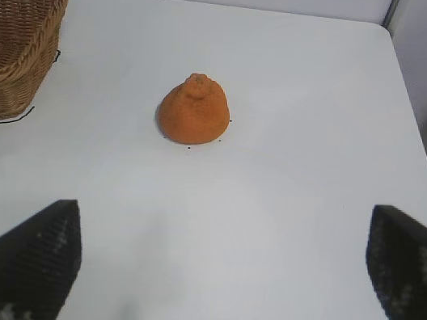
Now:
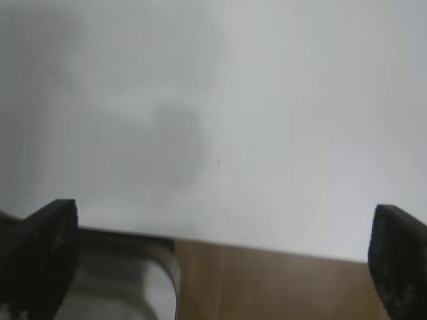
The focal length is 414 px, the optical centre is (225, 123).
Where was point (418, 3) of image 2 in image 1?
[386, 109]
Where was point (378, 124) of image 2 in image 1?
[358, 208]
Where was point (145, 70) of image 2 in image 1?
[149, 156]
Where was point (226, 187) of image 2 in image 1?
[219, 261]
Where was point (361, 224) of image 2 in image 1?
[346, 300]
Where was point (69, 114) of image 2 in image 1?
[77, 192]
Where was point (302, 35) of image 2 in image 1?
[288, 131]
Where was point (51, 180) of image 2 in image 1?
hidden
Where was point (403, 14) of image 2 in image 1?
[374, 117]
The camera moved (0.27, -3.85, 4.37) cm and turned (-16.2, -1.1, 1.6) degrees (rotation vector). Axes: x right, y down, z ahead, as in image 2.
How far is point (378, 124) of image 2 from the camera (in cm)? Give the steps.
Match in image 1: (358, 208)
Lens distortion: small
Without the rotation = (358, 208) rotated by (16.2, 1.1, -1.6) degrees = (365, 86)
Parallax in y = 86 - 124 = -38 px
Pixels from centre = 86 - 123 = -37 px
Depth = (focal length · move down - pixels from centre · move ahead) / parallax = (414 · (-3.85) - (-37) · 4.37) / (-38) = (-1593.9 - (-161.69)) / (-38) = -1432.21 / (-38) = 37.7 cm
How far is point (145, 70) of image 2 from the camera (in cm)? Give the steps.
Match in image 1: (149, 156)
Lens distortion: small
Without the rotation = (149, 156) rotated by (16.2, 1.1, -1.6) degrees = (155, 40)
Parallax in y = 40 - 70 = -30 px
Pixels from centre = 40 - 123 = -83 px
Depth = (focal length · move down - pixels from centre · move ahead) / parallax = (414 · (-3.85) - (-83) · 4.37) / (-30) = (-1593.9 - (-362.71)) / (-30) = -1231.19 / (-30) = 41.0 cm
